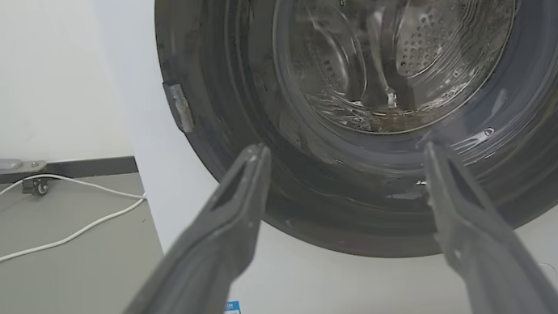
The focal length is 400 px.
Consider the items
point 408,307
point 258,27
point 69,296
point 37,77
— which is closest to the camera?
point 258,27

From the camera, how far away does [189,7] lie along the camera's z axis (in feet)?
1.148

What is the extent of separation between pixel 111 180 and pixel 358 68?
0.944 meters

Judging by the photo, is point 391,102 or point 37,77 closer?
point 391,102

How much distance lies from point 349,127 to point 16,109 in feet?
3.259

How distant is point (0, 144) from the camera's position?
3.848 feet

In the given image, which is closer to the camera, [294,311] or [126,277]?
[294,311]

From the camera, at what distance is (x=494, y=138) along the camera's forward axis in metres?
0.426

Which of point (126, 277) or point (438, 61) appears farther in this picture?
point (126, 277)

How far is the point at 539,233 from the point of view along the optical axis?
0.507m

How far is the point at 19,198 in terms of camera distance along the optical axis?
1173mm

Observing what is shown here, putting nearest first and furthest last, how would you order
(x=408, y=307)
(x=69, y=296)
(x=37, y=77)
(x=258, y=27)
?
(x=258, y=27)
(x=408, y=307)
(x=69, y=296)
(x=37, y=77)

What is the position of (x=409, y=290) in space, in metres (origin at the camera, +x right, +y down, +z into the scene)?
(0.191, 0.197, 0.569)

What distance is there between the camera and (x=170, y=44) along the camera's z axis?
36.6 centimetres

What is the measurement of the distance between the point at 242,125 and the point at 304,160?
0.263ft

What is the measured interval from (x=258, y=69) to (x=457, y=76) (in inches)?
9.18

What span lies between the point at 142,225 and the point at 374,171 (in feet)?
2.292

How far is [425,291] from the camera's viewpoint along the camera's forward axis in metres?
0.572

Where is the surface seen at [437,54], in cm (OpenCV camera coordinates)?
(18.1, -11.8, 42.5)

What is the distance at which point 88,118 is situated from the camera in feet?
3.712

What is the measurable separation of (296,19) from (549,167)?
12.94 inches

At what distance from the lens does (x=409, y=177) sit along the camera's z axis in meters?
0.456

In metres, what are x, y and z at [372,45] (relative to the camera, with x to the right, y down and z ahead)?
(0.102, -0.124, 0.422)
